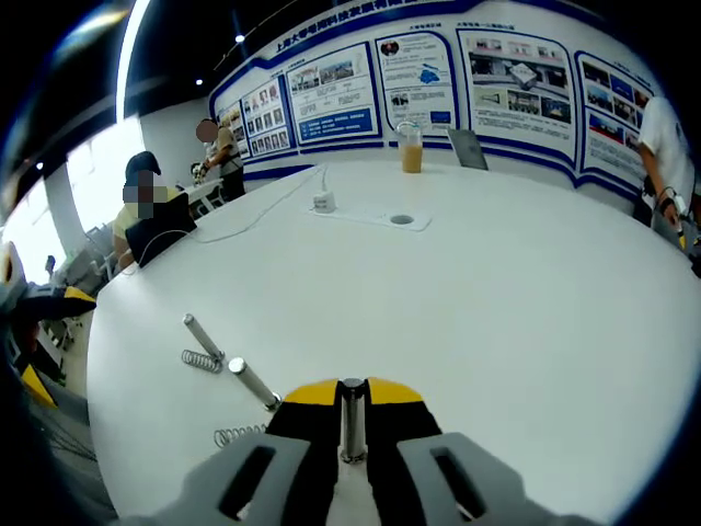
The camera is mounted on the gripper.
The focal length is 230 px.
Prompt: Distance from camera to the surface at x=379, y=397: does it exceed 0.2 metres?
(A) No (B) Yes
Response: A

Prompt: What's the 3D distance the surface at x=379, y=397 to the surface at x=464, y=279?
(A) 0.334 metres (B) 0.201 metres
Response: B

Prompt: Which of these is closer to the viewer: the surface at x=164, y=267 or the surface at x=287, y=377?
(A) the surface at x=164, y=267 (B) the surface at x=287, y=377
Response: B

Prompt: Distance, the surface at x=432, y=386 to the surface at x=439, y=84?
(A) 1.444 metres (B) 0.979 metres (C) 3.142 metres (D) 2.130 metres
Response: D

Prompt: Judging by depth only, is the surface at x=439, y=84 nearer to the viewer than the surface at x=352, y=295?
(A) No (B) Yes
Response: A

Prompt: How far is the surface at x=464, y=279 beyond the surface at x=432, y=386 as seen from the camera?
(A) 0.093 metres (B) 0.047 metres
Response: A

